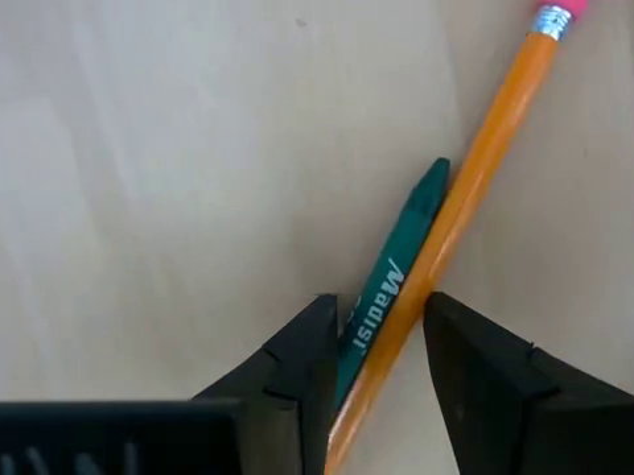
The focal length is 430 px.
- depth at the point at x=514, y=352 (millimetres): 68
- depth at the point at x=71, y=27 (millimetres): 106
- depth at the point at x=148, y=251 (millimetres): 113
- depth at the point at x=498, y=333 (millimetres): 76
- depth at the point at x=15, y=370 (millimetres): 119
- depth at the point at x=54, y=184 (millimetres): 111
